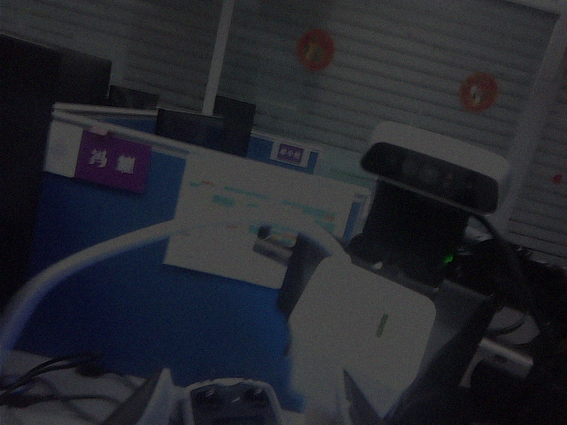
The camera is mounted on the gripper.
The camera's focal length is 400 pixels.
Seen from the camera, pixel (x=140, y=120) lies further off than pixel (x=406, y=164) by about 0.7 m.
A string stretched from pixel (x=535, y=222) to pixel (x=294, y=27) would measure 1.2 m.
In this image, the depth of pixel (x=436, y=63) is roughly 1.5 m.
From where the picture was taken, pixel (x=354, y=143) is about 1.6 m away.
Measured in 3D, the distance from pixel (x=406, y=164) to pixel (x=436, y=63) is 1.5 m.
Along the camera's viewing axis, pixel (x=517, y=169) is 1.6 m out.
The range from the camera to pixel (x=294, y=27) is 1.5 m.
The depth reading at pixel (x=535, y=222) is 1.6 m.
